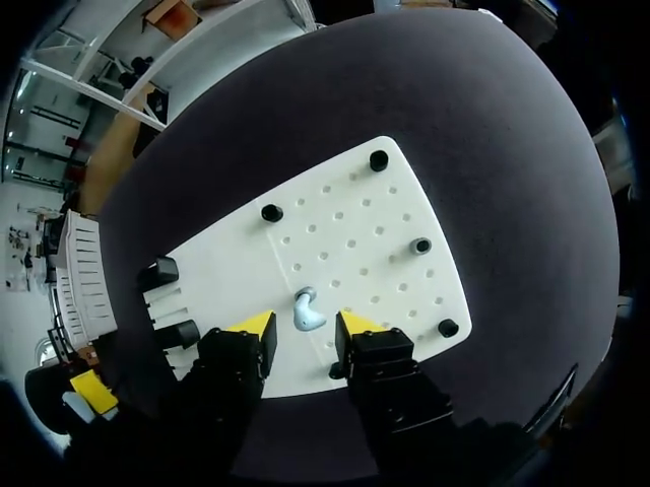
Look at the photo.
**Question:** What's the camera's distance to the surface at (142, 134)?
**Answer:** I'd say 113.2 centimeters.

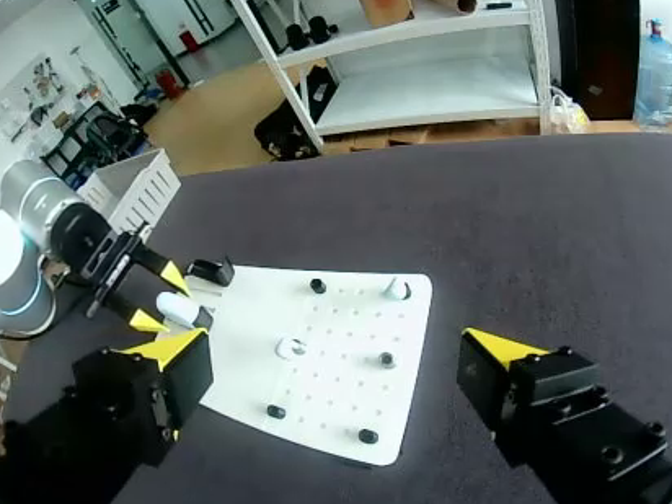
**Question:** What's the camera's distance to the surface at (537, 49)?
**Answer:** I'd say 93.5 centimeters.

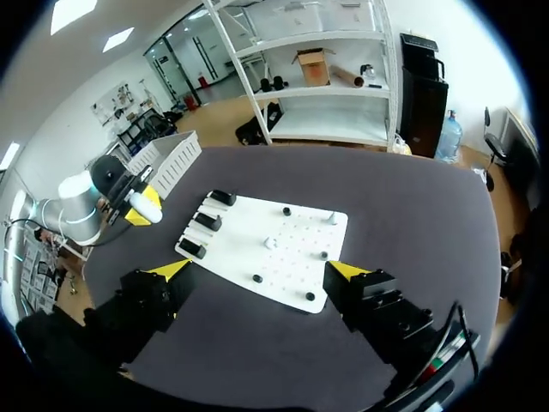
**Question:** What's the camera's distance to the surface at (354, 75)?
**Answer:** I'd say 90.9 centimeters.

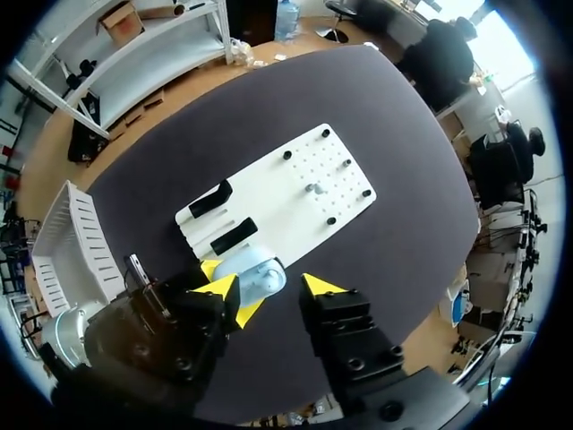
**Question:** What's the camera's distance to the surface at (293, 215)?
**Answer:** I'd say 28.0 centimeters.

